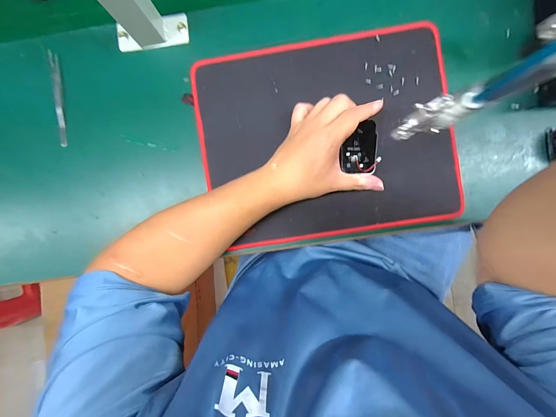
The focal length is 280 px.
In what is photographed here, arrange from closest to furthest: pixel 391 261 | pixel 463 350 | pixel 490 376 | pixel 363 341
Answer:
pixel 490 376
pixel 463 350
pixel 363 341
pixel 391 261

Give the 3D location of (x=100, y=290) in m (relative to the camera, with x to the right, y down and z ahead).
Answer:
(-0.186, 0.086, 0.289)

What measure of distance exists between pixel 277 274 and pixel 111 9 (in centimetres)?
38.7

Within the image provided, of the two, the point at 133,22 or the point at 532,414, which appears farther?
the point at 133,22

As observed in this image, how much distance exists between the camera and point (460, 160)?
1.235 ft

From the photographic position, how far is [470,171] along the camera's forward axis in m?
0.38

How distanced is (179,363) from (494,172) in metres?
0.45

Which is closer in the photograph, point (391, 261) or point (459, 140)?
point (459, 140)

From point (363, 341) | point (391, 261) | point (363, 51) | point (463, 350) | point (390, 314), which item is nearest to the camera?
point (463, 350)

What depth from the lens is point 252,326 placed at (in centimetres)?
31.5

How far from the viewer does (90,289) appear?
0.29 metres

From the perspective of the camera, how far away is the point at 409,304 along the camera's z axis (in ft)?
1.10

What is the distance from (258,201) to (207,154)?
0.12 m

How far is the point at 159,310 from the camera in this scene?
29.7cm

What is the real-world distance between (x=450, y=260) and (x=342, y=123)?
13.38 inches

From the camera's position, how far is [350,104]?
1.074ft

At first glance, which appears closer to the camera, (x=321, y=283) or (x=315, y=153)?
(x=315, y=153)

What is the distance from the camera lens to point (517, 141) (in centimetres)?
37.6

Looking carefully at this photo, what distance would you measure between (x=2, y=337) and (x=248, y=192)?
136.9 cm

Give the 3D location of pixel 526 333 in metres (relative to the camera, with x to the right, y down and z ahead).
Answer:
(0.218, 0.109, 0.241)

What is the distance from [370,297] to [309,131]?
0.740 feet

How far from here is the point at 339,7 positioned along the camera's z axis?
406 millimetres

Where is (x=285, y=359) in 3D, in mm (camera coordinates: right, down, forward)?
(8, 147, 269)
